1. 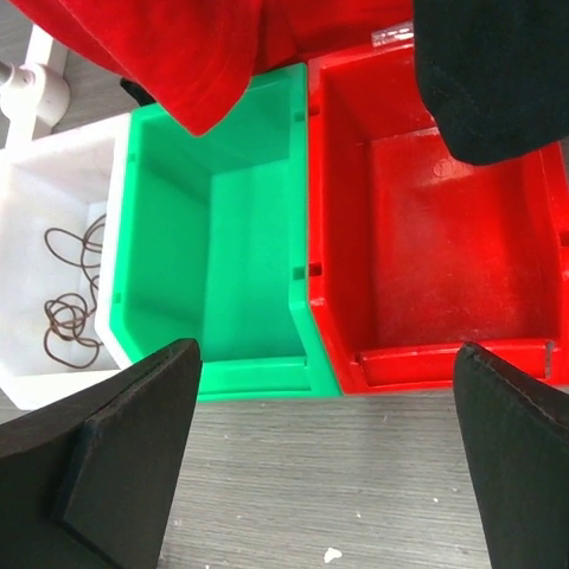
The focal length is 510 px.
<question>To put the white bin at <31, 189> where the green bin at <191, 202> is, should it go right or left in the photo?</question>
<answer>right</answer>
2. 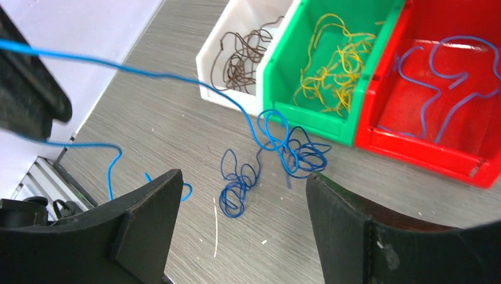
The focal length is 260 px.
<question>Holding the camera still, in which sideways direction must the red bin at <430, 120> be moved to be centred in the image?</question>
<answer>left</answer>
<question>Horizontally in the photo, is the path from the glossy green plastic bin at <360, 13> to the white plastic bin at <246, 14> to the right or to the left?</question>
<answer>left</answer>
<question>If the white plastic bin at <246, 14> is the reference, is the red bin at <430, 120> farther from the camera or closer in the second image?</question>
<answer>closer</answer>
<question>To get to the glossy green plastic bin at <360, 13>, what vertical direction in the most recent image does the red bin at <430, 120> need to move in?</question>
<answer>up</answer>
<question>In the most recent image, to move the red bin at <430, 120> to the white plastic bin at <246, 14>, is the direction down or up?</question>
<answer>up</answer>
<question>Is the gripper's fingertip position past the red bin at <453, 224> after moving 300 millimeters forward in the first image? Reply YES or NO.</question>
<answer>YES</answer>
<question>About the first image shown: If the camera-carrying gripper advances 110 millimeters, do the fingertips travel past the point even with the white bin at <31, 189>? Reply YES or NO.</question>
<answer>NO</answer>
